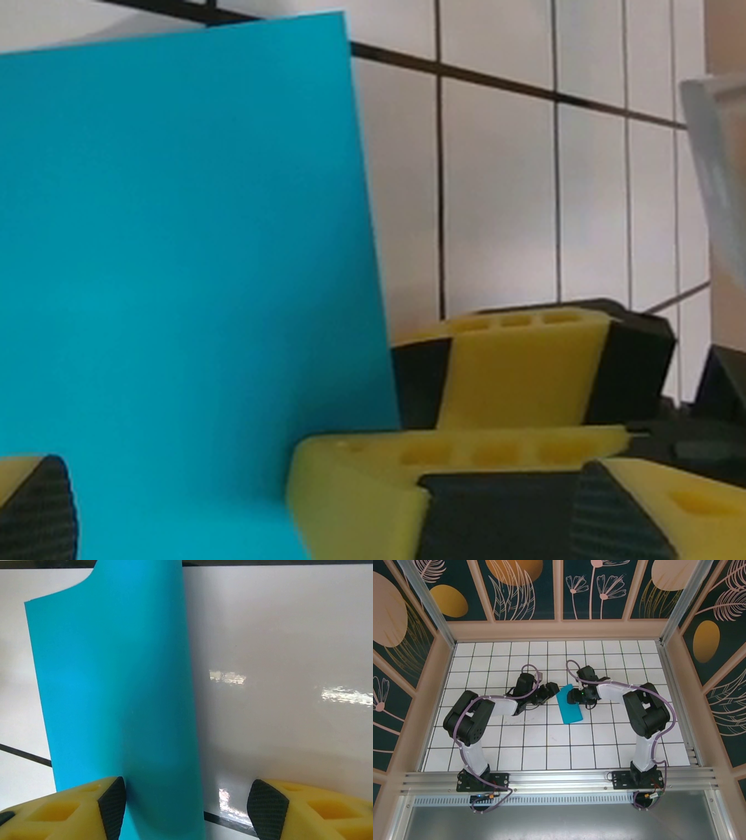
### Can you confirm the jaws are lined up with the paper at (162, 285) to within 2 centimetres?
No.

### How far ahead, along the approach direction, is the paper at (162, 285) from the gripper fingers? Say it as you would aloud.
Six centimetres.

